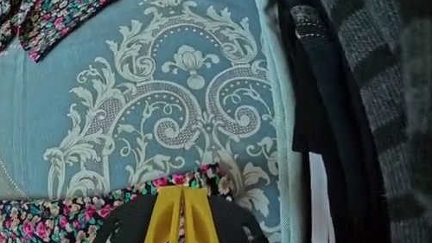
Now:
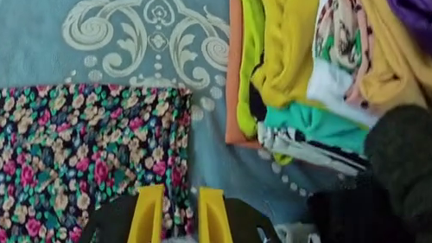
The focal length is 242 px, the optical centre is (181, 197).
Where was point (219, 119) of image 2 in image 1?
out of view
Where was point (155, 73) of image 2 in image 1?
out of view
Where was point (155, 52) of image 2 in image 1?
out of view
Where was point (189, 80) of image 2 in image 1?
out of view
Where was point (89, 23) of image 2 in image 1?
out of view
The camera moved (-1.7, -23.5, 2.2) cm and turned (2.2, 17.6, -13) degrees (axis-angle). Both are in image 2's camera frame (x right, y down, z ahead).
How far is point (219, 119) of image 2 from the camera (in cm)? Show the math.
Match in image 1: out of view, so can't triangulate
Estimated depth ≈ 24.6 cm
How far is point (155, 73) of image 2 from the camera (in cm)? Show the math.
Match in image 1: out of view, so can't triangulate
Estimated depth ≈ 23.4 cm
